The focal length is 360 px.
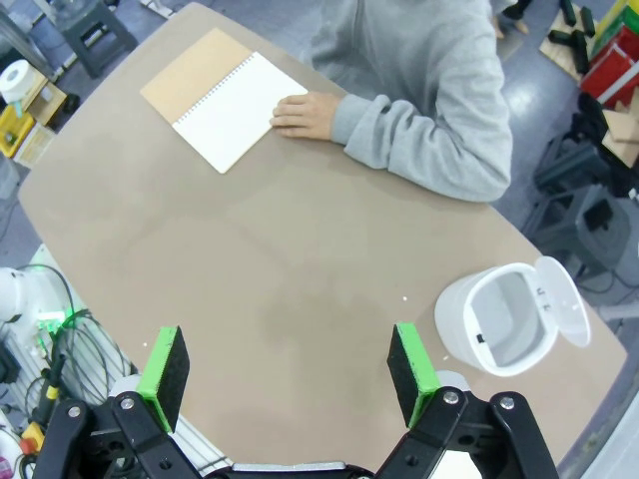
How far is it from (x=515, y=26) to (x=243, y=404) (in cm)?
228.6

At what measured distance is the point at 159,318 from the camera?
55.0 centimetres

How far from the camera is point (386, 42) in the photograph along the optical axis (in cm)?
54.9

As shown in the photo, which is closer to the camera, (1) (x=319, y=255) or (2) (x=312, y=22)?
(1) (x=319, y=255)

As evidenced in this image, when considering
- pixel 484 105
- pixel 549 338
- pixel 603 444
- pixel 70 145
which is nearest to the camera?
pixel 549 338

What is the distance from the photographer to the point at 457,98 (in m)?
0.489

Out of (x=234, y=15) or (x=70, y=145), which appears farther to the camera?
(x=234, y=15)

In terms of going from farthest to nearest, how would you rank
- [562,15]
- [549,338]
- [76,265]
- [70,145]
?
[562,15] > [70,145] > [76,265] > [549,338]

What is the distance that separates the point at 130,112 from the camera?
2.019 feet

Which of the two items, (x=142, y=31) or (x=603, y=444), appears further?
(x=142, y=31)

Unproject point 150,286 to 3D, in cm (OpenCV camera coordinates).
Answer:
(-28.4, 6.5, 55.9)

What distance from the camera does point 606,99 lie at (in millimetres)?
1331

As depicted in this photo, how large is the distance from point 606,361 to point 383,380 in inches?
17.45

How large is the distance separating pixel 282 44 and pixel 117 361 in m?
1.594

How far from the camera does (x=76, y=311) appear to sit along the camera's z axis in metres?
0.688

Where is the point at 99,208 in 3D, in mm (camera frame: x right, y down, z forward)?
(-411, -75, 586)

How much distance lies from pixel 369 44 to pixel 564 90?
1.691 meters

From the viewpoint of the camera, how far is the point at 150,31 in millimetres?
1631

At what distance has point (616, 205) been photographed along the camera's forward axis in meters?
1.042

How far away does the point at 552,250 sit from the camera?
120.7 centimetres

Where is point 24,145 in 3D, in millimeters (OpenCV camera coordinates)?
(-1560, -543, 1394)

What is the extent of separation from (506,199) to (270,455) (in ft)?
4.769

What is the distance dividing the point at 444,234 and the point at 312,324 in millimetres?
253
